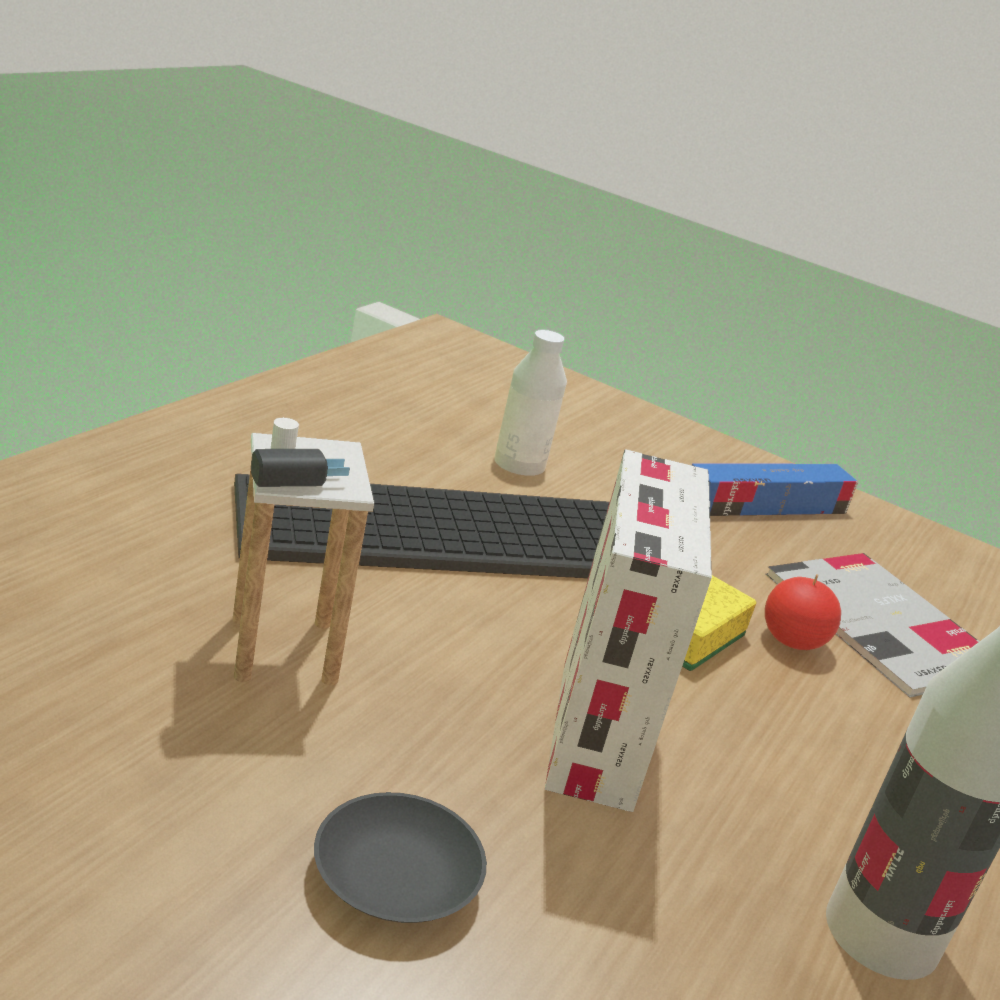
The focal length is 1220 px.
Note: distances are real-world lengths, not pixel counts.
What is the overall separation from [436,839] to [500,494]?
0.479 m

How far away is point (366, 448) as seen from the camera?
126.9 cm

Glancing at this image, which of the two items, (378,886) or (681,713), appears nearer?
(378,886)

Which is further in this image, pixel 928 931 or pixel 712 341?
pixel 712 341

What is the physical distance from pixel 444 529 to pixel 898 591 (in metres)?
0.458

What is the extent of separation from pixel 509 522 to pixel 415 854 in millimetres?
436

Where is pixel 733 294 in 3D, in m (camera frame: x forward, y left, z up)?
(4.766, -0.910, 0.801)

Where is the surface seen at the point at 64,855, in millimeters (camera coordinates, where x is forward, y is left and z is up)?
(725, 258, -211)

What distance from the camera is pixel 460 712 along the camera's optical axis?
0.919m

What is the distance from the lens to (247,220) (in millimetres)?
4343

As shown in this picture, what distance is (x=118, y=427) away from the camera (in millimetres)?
1201

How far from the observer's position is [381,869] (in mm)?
760

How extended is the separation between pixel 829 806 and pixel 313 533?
19.02 inches

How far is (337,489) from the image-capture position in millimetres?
847

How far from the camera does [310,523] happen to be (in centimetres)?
108.2

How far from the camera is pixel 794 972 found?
2.494 ft

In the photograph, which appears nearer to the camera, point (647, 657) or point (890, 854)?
point (890, 854)
